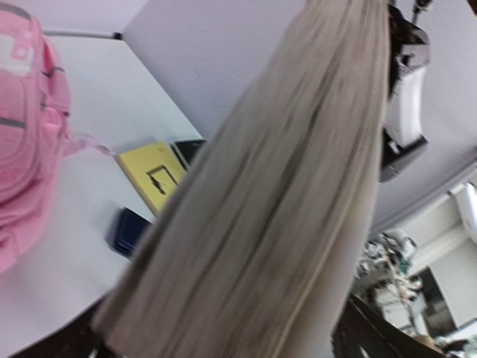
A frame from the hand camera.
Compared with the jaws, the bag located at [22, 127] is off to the left.
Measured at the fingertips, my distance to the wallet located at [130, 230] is 30.2 centimeters.
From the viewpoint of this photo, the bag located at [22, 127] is 20.8 centimeters away.
